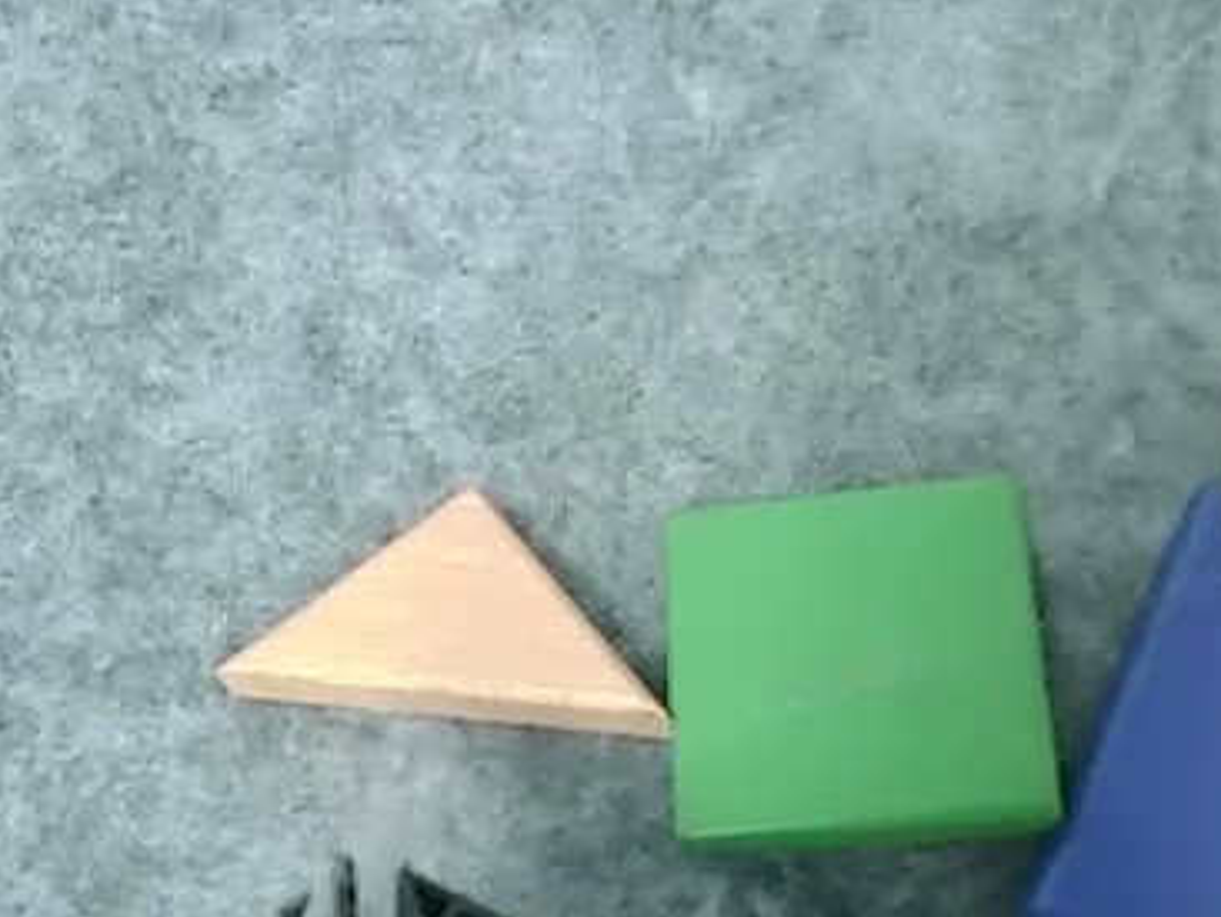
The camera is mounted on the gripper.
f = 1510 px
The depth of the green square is 15.4 cm.
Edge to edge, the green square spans 3.6 cm.
